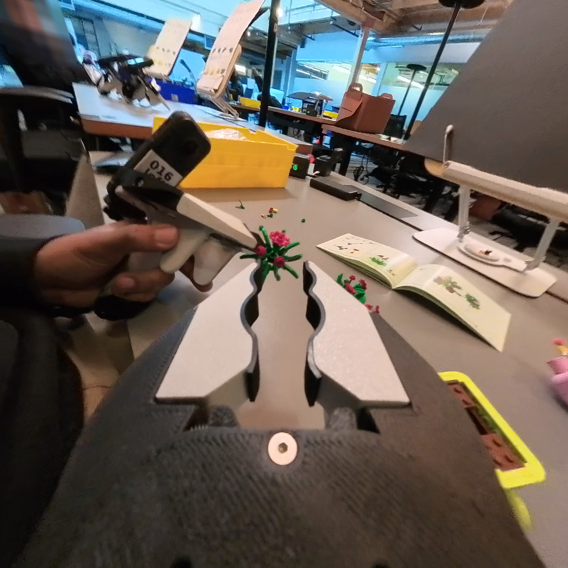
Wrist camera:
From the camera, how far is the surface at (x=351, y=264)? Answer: The surface at (x=351, y=264) sits about 363 mm away.
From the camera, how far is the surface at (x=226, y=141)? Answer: The surface at (x=226, y=141) sits about 484 mm away.
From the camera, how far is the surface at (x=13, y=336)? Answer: The surface at (x=13, y=336) sits about 143 mm away.
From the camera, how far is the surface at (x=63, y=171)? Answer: The surface at (x=63, y=171) sits about 841 mm away.
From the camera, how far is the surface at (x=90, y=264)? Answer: The surface at (x=90, y=264) sits about 184 mm away.
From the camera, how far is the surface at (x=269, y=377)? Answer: The surface at (x=269, y=377) sits about 197 mm away.
